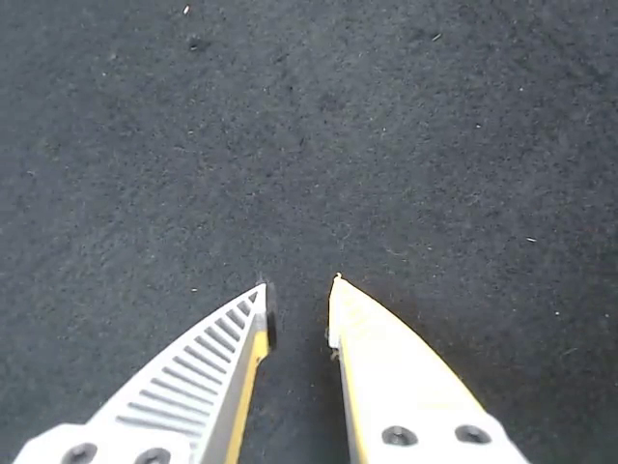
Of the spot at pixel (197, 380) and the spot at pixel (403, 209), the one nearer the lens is the spot at pixel (197, 380).
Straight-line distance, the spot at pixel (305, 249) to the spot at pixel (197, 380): 7.2 cm.
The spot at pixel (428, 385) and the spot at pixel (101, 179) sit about 13.2 cm from each other.
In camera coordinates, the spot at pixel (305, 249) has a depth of 15.4 cm.
